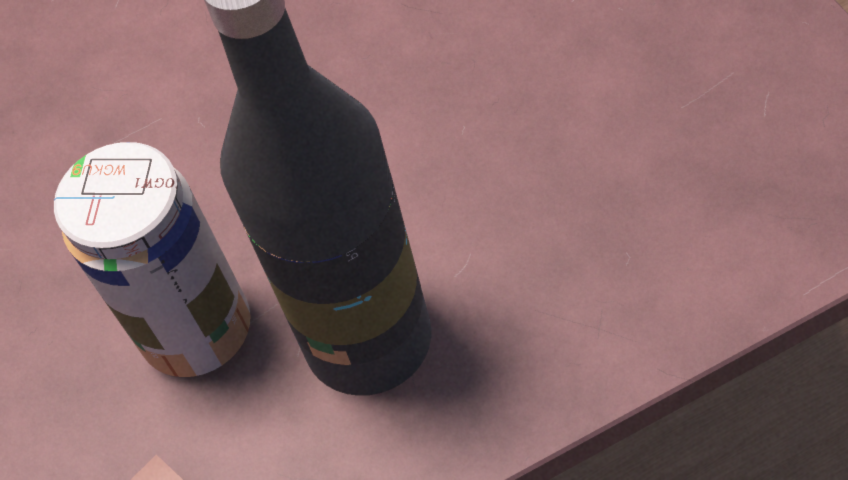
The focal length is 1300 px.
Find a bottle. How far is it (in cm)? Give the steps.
Pixel: (319, 206)
Endpoints: (237, 211), (389, 169)
Size in pixels = sqrt((389 - 237)**2 + (211 - 169)**2) = 158 px
Real size ~ 7.3 cm
Depth = focal length * real size / size in pixels = 1300 * 7.3 / 158 = 60.1 cm
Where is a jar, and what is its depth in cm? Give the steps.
Pixel: (152, 258)
Endpoints: (101, 296), (207, 222)
Size in pixels = sqrt((207 - 101)**2 + (296 - 222)**2) = 129 px
Real size ~ 6.8 cm
Depth = focal length * real size / size in pixels = 1300 * 6.8 / 129 = 68.5 cm
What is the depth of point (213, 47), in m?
0.89
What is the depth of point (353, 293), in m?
0.64
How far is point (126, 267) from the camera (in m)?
0.65
